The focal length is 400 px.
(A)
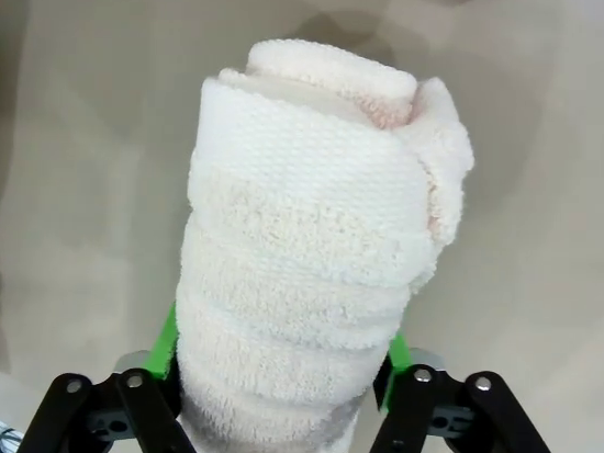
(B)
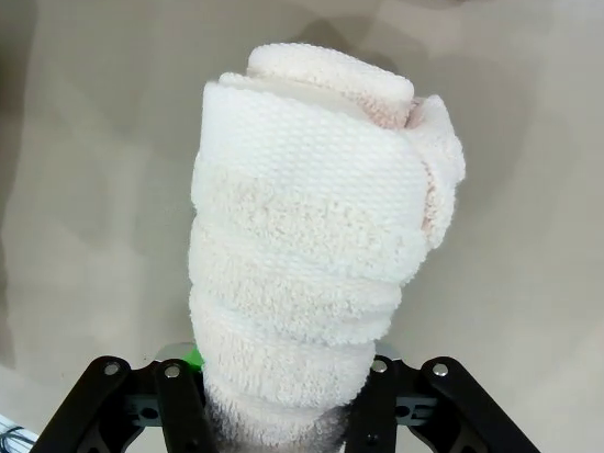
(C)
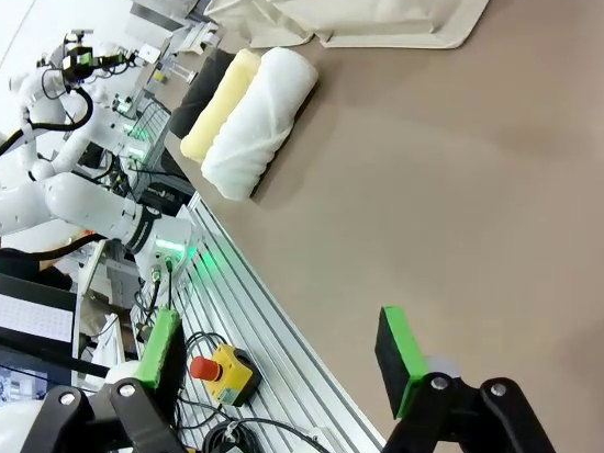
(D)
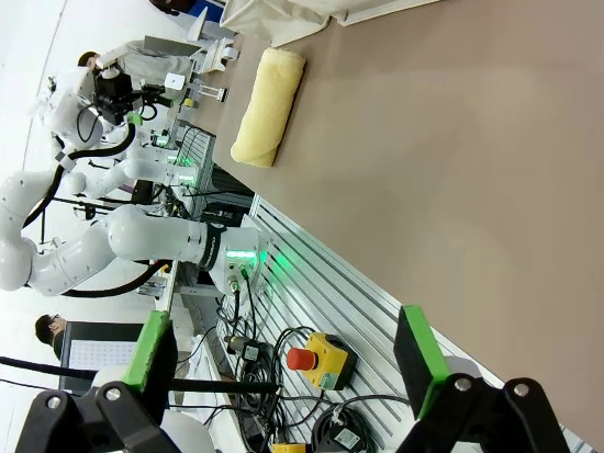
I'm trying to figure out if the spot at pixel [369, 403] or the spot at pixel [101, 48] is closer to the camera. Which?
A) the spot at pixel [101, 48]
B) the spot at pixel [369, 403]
B) the spot at pixel [369, 403]
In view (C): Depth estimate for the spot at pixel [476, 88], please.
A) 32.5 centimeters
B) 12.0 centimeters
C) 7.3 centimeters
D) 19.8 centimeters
A) 32.5 centimeters
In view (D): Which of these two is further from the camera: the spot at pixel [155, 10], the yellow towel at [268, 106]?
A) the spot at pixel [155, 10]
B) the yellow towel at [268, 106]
A) the spot at pixel [155, 10]
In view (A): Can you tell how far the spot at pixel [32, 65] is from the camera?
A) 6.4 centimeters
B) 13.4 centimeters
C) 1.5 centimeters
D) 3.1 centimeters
B) 13.4 centimeters
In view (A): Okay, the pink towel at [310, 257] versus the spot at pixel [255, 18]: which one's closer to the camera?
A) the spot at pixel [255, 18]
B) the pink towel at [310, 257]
B) the pink towel at [310, 257]
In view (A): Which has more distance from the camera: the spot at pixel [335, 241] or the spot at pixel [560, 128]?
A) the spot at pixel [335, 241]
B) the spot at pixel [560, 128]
B) the spot at pixel [560, 128]
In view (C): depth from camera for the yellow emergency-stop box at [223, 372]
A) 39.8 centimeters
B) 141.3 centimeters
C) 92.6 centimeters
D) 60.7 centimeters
D) 60.7 centimeters
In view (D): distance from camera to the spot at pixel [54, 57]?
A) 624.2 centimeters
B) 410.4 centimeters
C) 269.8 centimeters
B) 410.4 centimeters
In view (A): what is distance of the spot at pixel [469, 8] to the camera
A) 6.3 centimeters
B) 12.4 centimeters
B) 12.4 centimeters
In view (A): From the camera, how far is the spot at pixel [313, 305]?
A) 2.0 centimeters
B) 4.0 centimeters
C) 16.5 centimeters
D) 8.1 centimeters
D) 8.1 centimeters
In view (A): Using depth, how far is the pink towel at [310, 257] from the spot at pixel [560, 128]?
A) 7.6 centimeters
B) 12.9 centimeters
B) 12.9 centimeters
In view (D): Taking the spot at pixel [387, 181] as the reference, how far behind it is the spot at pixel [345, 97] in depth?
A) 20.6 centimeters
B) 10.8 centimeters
B) 10.8 centimeters
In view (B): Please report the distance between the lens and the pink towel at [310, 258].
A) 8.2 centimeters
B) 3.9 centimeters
A) 8.2 centimeters
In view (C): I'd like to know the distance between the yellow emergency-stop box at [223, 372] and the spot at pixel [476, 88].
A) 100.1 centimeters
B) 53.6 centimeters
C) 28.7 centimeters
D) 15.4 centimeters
B) 53.6 centimeters
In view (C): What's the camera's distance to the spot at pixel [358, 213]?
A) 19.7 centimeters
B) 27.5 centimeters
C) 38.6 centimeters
C) 38.6 centimeters
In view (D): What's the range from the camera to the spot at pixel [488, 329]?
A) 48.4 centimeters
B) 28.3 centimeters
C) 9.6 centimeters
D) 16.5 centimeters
B) 28.3 centimeters
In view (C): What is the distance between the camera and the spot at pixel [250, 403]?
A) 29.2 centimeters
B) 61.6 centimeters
B) 61.6 centimeters
